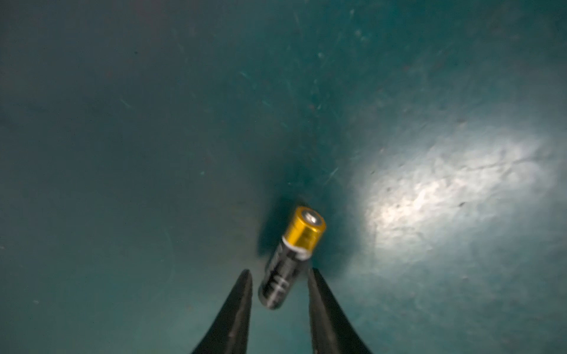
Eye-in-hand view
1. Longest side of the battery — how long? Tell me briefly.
close to 4.7 centimetres
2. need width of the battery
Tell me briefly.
Approximately 1.4 centimetres.
